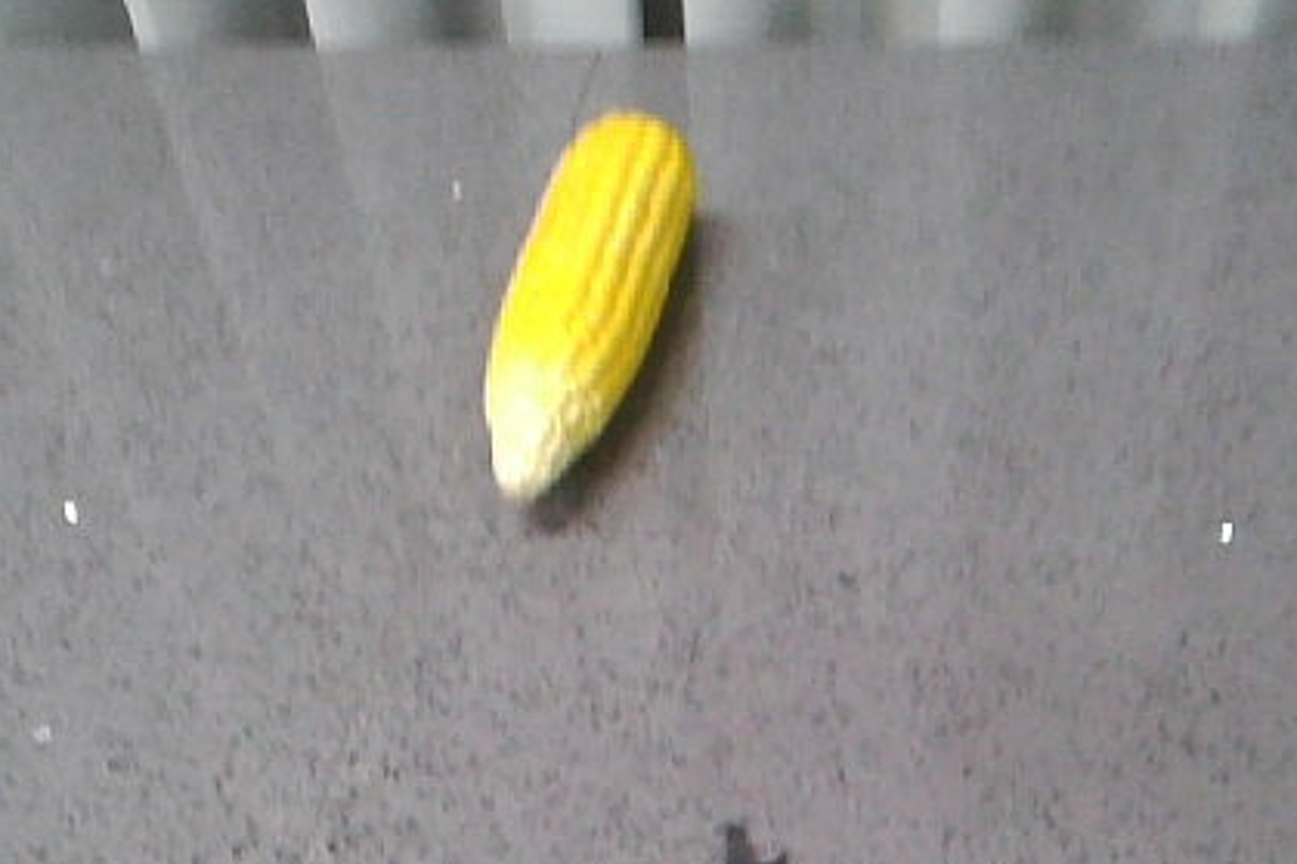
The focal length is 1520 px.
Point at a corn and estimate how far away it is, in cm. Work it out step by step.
Location: (598, 258)
Opposite edges: (509, 282), (653, 330)
Span in pixels = sqrt((653 - 509)**2 + (330 - 282)**2) = 152 px
Actual span ~ 4.6 cm
Depth = focal length * actual span / span in pixels = 1520 * 4.6 / 152 = 46.0 cm
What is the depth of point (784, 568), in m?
0.420
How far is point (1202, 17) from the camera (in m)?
0.659
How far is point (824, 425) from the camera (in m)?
0.467
